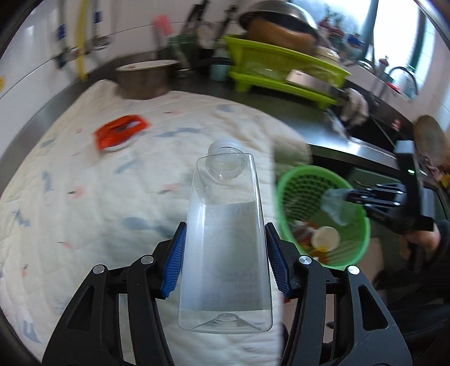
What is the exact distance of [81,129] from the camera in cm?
31.7

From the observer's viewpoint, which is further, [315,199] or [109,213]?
[315,199]

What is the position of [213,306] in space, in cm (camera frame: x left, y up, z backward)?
(0.7, -7.3, -8.3)

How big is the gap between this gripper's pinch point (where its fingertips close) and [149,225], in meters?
0.13

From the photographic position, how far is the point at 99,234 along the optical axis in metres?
0.18

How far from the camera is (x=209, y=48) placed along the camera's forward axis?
51.1 centimetres

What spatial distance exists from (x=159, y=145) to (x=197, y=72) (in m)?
0.48

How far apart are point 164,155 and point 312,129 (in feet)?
1.23

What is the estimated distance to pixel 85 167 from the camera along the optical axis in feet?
0.81

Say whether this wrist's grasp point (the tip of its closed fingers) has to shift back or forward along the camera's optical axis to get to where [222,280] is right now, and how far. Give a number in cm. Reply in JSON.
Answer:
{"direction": "back", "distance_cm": 3.9}

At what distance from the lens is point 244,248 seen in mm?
102

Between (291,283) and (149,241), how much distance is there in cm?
18.0

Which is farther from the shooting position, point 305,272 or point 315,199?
point 315,199

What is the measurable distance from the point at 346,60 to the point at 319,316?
995mm

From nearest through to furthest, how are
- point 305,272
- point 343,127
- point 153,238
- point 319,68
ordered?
point 305,272 < point 153,238 < point 319,68 < point 343,127

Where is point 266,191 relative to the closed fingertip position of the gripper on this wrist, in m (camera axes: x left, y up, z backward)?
(-0.063, 0.021, -0.133)

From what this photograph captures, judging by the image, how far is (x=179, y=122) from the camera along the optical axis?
0.34m

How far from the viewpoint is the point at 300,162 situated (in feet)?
1.35

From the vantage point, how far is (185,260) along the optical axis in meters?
0.10

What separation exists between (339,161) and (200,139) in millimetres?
382

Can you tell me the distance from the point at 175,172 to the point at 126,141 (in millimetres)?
120

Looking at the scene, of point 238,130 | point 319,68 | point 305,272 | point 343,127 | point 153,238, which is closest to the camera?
point 305,272

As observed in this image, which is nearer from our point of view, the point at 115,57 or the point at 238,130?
the point at 238,130

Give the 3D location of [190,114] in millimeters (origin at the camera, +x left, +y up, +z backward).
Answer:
(82, 154, -368)

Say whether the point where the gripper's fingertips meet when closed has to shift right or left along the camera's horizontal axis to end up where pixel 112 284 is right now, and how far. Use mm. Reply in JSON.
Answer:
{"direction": "left", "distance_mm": 54}

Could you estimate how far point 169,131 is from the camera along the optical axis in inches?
12.76

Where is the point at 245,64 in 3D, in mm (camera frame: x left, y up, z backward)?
(-55, 348, -428)
